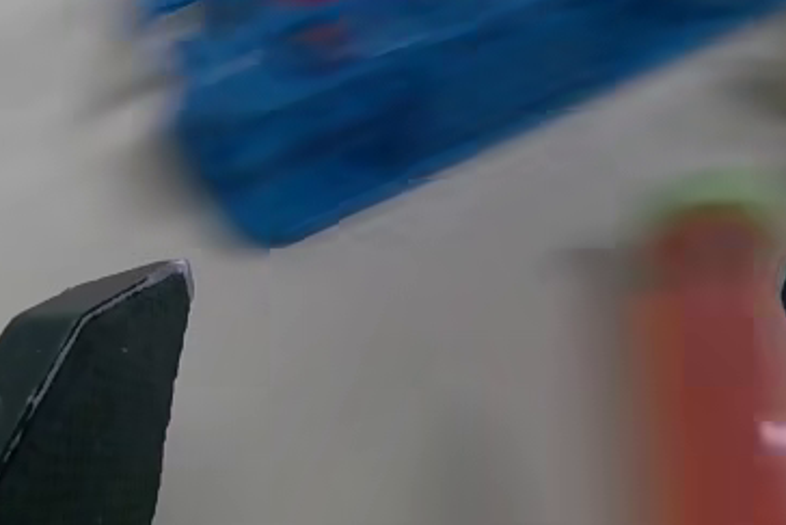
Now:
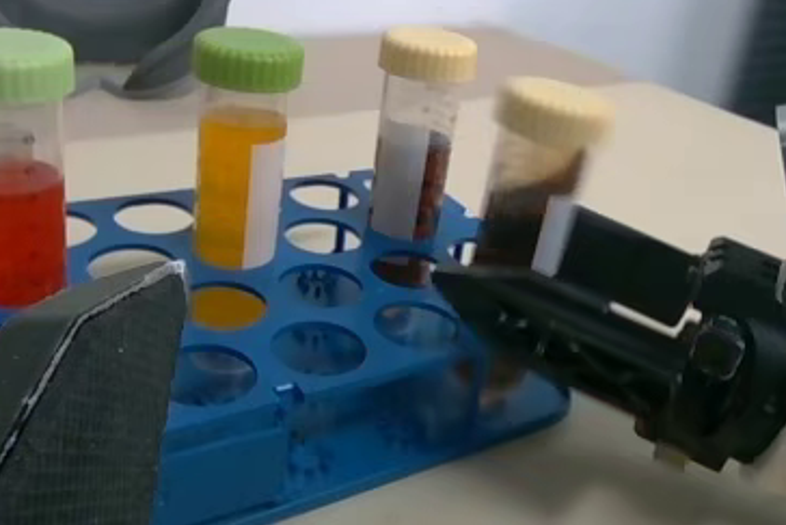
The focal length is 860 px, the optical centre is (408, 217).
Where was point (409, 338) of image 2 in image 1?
out of view
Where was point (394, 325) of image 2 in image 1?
out of view
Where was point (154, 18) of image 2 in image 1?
out of view
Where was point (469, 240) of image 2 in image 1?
out of view
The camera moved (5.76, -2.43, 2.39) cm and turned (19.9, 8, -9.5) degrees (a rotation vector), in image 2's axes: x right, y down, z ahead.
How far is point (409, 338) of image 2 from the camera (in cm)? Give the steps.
Match in image 1: out of view, so can't triangulate
Estimated depth ≈ 27.2 cm
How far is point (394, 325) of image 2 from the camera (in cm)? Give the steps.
Match in image 1: out of view, so can't triangulate
Estimated depth ≈ 27.7 cm
